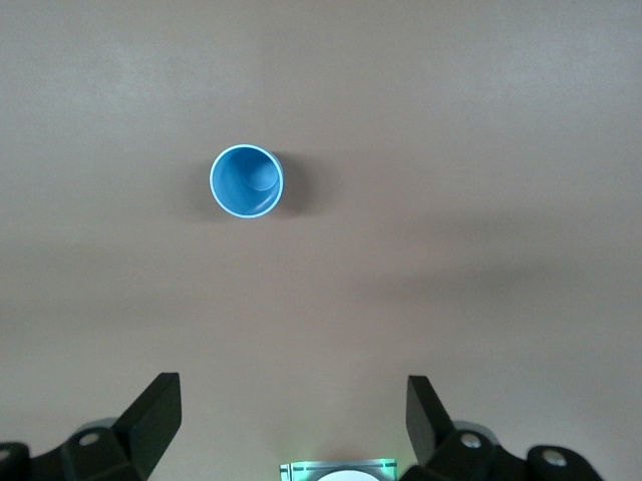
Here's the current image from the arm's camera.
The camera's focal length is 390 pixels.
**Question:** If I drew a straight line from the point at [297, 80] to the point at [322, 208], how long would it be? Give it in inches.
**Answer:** 6.5 inches.

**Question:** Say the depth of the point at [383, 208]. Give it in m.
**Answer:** 0.525 meters.

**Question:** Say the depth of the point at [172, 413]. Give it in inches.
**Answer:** 5.6 inches.

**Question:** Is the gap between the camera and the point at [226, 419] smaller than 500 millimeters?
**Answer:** No.

